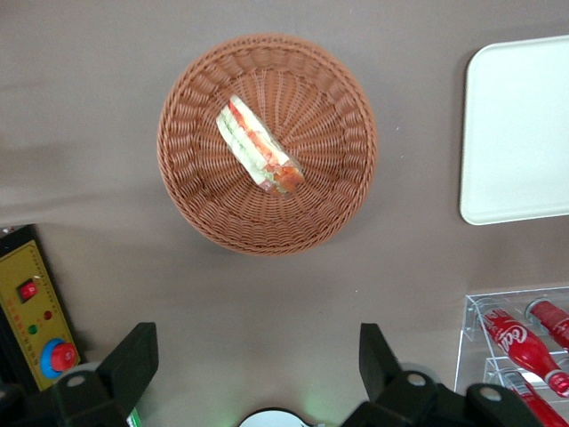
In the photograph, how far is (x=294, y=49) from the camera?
417mm

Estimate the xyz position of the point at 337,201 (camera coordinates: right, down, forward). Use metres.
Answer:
(0.073, -0.024, 0.502)

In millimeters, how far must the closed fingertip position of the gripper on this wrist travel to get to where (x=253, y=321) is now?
457

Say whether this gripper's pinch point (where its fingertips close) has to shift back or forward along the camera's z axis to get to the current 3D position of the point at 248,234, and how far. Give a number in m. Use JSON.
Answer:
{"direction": "forward", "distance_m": 0.350}

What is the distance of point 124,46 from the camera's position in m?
0.46

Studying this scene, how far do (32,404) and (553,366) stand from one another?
58.0 cm

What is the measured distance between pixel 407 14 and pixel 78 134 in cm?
48.5

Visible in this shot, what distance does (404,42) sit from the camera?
468mm

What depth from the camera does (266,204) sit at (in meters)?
0.52

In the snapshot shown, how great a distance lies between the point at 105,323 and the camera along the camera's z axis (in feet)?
1.94

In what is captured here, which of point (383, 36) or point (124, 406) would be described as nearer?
point (124, 406)

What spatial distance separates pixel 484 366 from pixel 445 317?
0.14 m

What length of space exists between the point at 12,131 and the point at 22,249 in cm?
17.0

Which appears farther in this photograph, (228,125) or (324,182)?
(324,182)

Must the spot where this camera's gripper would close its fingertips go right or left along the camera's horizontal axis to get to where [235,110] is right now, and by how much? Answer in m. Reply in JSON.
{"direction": "left", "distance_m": 0.056}

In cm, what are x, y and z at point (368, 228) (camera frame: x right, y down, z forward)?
(13.0, 1.6, 55.2)

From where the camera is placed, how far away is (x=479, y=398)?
9.4cm

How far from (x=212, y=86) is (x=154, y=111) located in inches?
3.76

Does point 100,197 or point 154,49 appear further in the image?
point 100,197

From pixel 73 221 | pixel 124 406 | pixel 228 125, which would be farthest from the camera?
pixel 73 221

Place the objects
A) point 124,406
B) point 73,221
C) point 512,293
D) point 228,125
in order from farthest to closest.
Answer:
point 512,293 → point 73,221 → point 228,125 → point 124,406

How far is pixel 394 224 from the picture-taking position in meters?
0.55

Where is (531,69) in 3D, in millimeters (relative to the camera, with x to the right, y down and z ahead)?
(343, -209, 482)

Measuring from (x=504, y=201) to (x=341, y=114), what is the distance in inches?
11.85

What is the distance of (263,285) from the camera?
578mm

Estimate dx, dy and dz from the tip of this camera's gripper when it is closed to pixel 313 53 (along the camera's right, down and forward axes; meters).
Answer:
(0.044, -0.253, 0.256)

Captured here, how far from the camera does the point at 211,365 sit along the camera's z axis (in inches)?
24.66
